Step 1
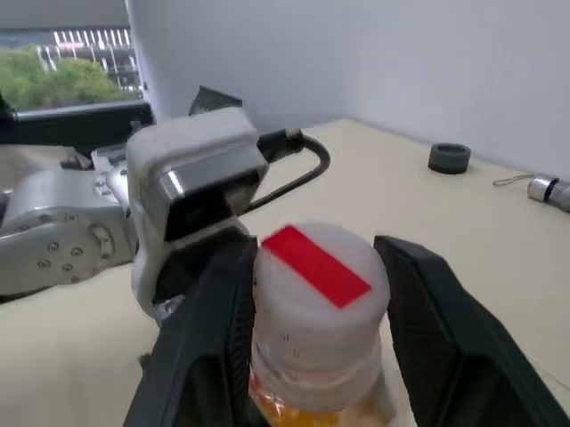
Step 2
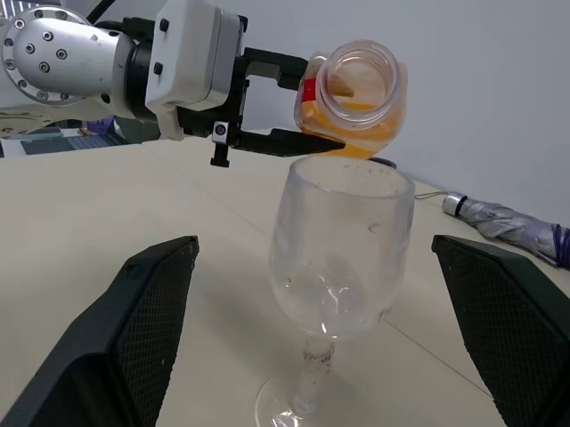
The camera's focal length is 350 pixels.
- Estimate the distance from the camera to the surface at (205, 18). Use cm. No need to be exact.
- 16 cm
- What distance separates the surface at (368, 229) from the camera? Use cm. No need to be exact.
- 15 cm
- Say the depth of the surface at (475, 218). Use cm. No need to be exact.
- 53 cm
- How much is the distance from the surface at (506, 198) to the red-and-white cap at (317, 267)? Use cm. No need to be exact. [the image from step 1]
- 54 cm
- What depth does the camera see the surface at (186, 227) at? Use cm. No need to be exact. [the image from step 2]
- 44 cm
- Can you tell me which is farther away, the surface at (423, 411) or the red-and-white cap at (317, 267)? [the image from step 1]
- the red-and-white cap at (317, 267)
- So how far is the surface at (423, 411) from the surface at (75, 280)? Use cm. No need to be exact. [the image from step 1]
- 22 cm
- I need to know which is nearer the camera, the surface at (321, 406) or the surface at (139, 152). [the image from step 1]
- the surface at (321, 406)
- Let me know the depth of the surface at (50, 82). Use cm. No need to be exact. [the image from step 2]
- 21 cm
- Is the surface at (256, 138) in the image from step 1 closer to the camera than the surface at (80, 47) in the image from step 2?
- yep
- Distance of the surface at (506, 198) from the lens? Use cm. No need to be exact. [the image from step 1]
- 52 cm
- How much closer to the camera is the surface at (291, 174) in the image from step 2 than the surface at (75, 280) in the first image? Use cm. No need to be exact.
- 6 cm
